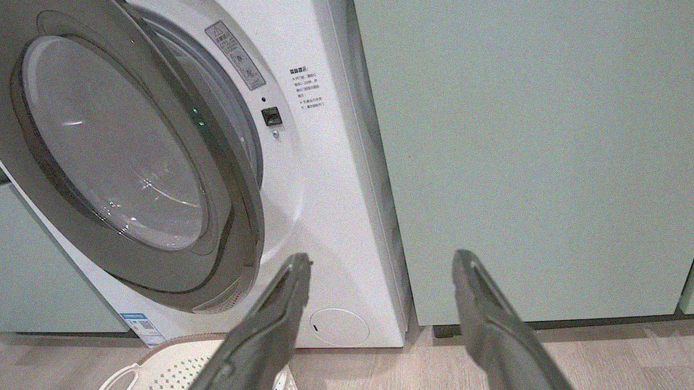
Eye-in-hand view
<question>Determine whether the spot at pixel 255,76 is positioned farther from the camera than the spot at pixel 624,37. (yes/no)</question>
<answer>yes</answer>
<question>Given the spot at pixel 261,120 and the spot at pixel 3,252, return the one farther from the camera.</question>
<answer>the spot at pixel 3,252</answer>
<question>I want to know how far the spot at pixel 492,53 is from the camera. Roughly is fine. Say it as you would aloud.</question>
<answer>thirty-seven centimetres</answer>
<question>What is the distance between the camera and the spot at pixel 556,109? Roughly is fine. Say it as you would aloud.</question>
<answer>thirty-nine centimetres</answer>
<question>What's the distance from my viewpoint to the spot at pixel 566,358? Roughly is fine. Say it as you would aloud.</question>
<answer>fifty-seven centimetres</answer>
